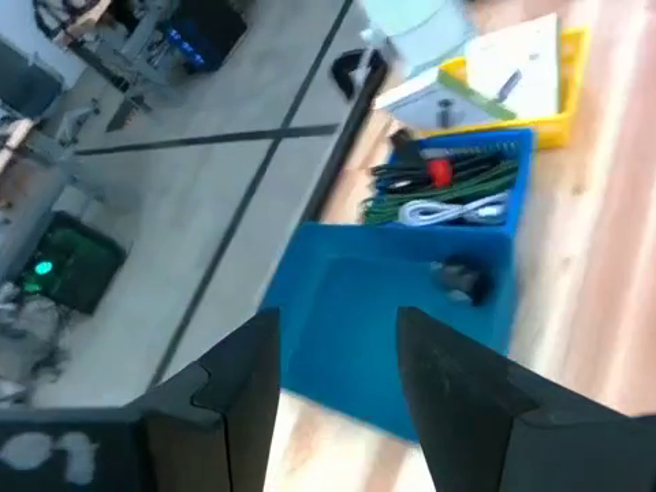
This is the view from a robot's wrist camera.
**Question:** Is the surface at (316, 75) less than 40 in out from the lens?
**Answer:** No

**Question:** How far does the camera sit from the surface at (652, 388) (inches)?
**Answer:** 12.9 in

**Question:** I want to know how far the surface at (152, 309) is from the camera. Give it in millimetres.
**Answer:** 2344 mm

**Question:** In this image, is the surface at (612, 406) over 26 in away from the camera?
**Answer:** No

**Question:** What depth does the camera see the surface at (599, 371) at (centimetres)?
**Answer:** 35.1 cm

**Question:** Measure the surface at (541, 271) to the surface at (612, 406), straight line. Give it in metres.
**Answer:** 0.124 m

